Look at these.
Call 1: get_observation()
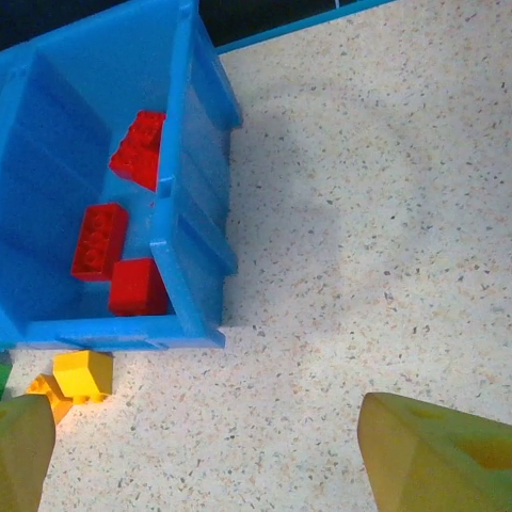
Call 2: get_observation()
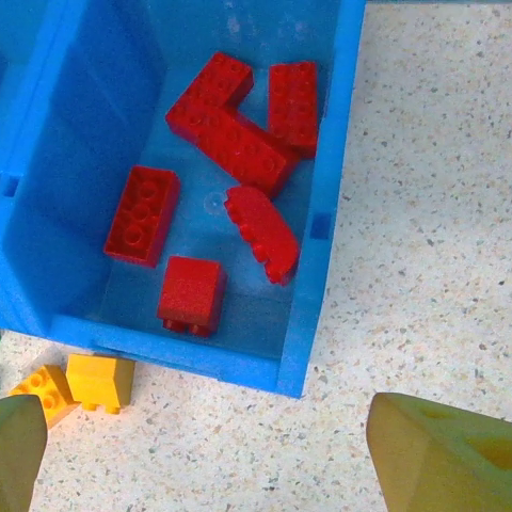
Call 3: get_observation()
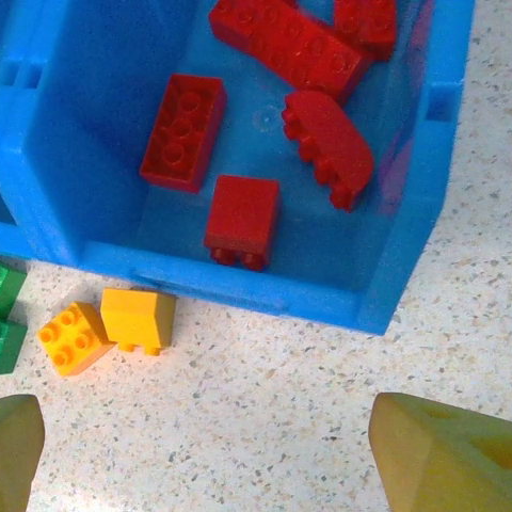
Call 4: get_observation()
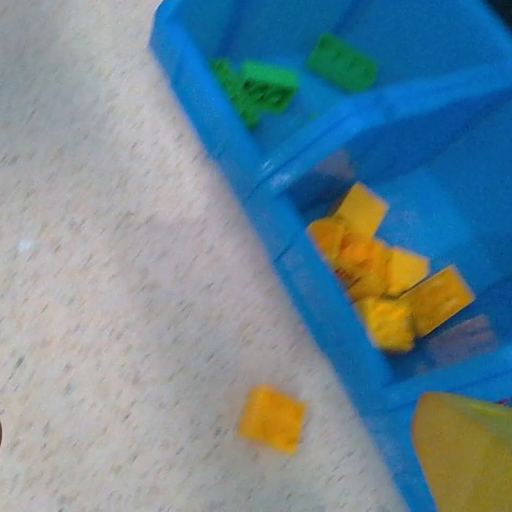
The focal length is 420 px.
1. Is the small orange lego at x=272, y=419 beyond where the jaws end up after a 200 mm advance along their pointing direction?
No
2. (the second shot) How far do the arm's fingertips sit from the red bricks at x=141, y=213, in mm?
203 mm
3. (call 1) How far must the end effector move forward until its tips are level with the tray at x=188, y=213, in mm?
152 mm
